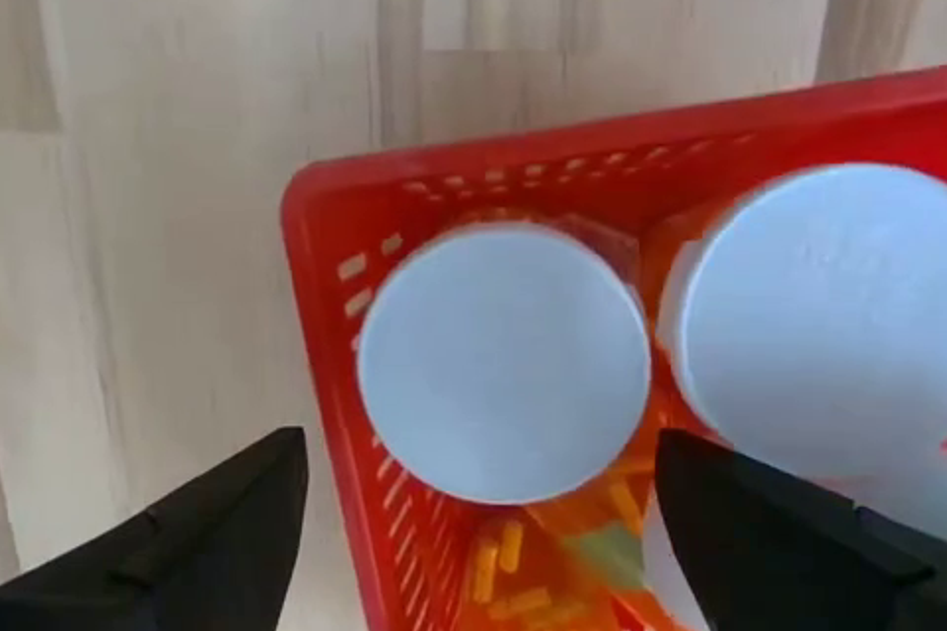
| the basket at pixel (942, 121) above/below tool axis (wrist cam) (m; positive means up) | 0.053 |
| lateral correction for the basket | right |
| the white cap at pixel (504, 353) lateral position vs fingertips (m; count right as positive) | 0.001 |
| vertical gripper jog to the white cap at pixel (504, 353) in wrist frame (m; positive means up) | 0.020 |
